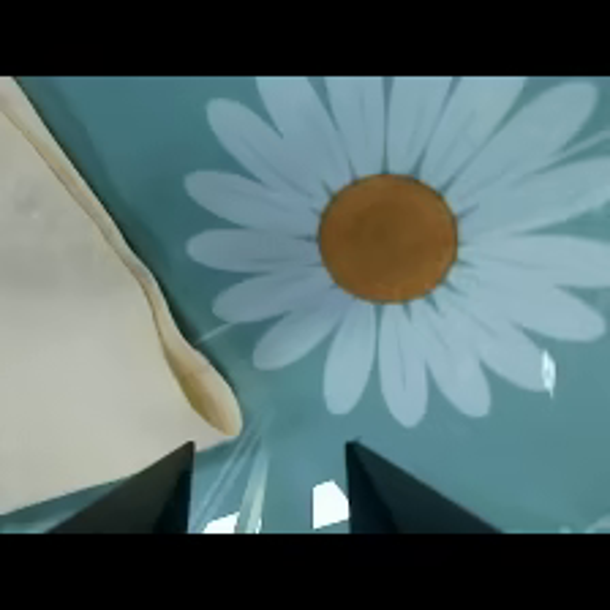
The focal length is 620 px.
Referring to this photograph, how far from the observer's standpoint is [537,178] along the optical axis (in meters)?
0.166

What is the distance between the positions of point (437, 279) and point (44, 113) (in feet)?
0.441

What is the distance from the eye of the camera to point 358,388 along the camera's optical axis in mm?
215

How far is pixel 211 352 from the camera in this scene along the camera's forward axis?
22.7 cm

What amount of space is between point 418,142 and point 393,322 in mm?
56

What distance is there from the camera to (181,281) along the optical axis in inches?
8.49

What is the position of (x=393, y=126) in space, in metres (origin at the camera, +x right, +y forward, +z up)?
(0.035, 0.171, 0.058)

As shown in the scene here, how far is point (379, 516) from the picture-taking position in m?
0.158

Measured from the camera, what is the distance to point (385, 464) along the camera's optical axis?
0.572ft

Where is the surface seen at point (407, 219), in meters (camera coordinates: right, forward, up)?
(0.041, 0.181, 0.035)

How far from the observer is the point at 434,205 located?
17.7cm

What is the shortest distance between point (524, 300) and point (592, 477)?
2.67 inches

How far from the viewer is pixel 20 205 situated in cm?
21.9

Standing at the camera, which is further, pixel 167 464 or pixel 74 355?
pixel 74 355

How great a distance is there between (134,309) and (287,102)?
3.56 inches

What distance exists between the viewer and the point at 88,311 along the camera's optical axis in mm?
231

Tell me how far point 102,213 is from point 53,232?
2.2cm

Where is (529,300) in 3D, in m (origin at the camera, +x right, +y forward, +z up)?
(0.077, 0.182, 0.011)

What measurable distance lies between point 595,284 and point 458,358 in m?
0.044
